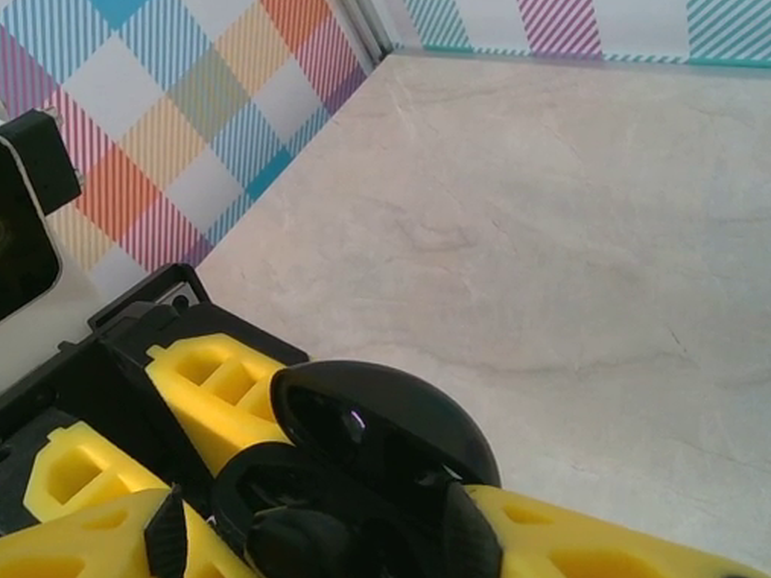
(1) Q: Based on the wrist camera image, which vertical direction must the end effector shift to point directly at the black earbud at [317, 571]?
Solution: down
